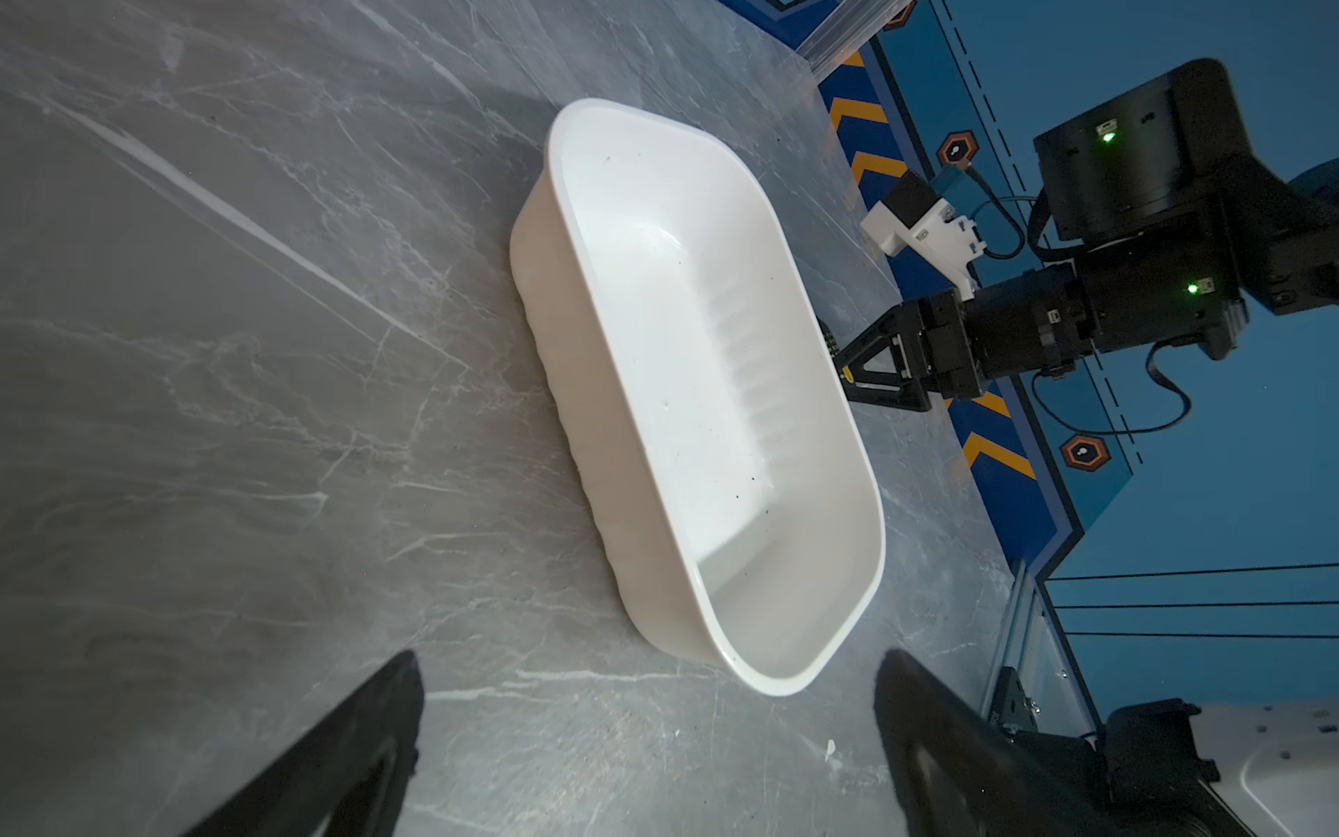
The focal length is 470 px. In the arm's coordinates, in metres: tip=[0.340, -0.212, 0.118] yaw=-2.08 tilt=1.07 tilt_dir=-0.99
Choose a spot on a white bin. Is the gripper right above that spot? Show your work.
White bin: pixel (727, 478)
Going straight down, the gripper lands at: (473, 661)
Gap right in the image ≈ 0.138 m
Gap up in the image ≈ 0.090 m
Image right, in the arm's axes = (cos(yaw), sin(yaw)) = (cos(-2.08), sin(-2.08)) = (-0.487, -0.873)
Image up, in the arm's axes = (-sin(yaw), cos(yaw)) = (0.873, -0.487)
Move = gap right × image right + gap up × image up = 0.138 × (-0.487, -0.873) + 0.090 × (0.873, -0.487) = (0.011, -0.164) m
New position = tip + move = (0.340, -0.212) + (0.011, -0.164) = (0.351, -0.376) m
Distance to move = √(0.011² + (-0.164)²) = 0.164 m
Lined up (within 0.02 m)? 0.164 ≥ 0.02, so no
